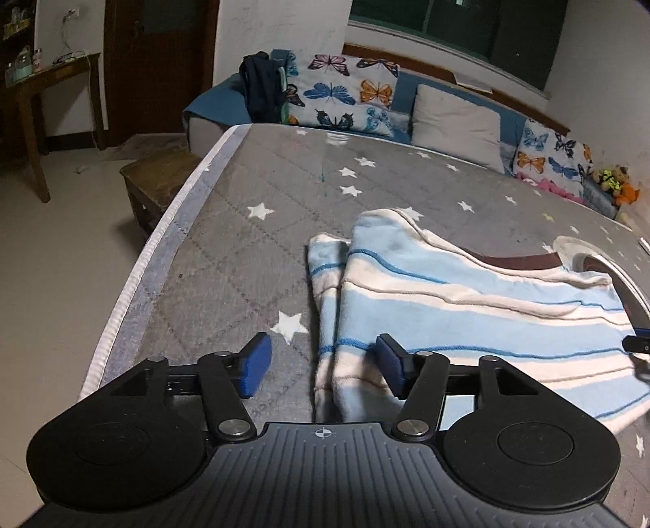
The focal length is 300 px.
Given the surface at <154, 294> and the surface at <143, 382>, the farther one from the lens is the surface at <154, 294>.
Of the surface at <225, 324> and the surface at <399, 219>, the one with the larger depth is the surface at <399, 219>.
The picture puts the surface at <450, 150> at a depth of 146.7 cm.
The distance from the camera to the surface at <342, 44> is 145.5 cm.
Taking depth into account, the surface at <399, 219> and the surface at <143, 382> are 19.5 cm apart.
